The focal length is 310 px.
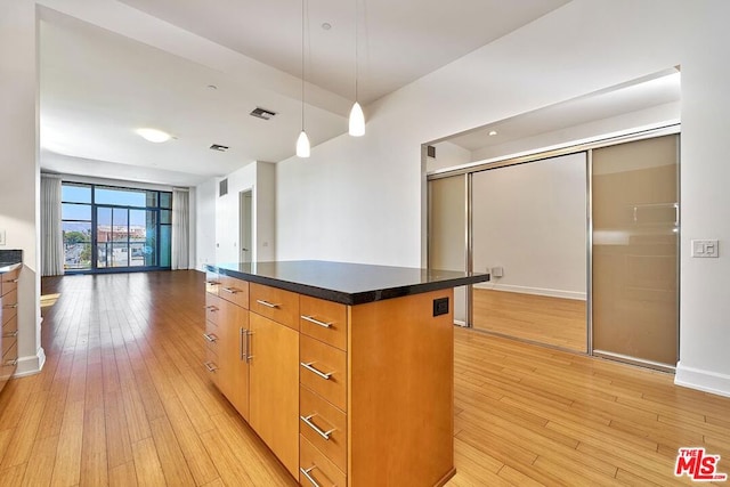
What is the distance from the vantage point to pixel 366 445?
1.11 meters

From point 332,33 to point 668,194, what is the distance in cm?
334

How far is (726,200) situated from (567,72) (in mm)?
1522

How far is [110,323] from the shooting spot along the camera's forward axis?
4008 millimetres

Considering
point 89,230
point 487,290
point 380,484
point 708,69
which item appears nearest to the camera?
point 380,484

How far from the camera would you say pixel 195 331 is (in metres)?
3.65

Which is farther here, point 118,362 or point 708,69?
point 118,362

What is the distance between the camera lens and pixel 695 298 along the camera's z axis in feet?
7.35

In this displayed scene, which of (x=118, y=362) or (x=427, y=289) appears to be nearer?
(x=427, y=289)

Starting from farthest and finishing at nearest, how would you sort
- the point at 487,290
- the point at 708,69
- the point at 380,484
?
the point at 487,290
the point at 708,69
the point at 380,484

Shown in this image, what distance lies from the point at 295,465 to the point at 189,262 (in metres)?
11.2

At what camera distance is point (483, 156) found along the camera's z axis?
6.63m

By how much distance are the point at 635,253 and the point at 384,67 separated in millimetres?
3236

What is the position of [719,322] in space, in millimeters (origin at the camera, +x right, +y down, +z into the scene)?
(2455, 545, 2150)

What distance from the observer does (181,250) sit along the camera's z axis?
10680 millimetres

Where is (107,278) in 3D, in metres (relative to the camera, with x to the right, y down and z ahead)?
(-6.94, 0.95, 8.37)

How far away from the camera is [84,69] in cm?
329

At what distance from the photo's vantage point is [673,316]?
2.49m

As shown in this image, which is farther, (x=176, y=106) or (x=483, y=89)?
(x=176, y=106)

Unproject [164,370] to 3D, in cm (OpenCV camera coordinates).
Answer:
(-167, 105, 258)

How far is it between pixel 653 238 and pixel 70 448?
4.24 meters

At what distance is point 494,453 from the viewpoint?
160 centimetres

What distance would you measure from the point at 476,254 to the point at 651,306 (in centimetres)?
307
